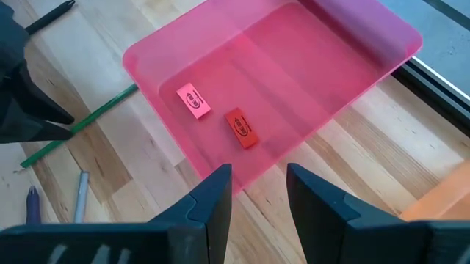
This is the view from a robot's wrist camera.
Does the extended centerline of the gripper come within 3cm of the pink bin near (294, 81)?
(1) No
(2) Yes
1
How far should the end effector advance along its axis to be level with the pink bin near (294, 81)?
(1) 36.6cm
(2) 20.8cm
2
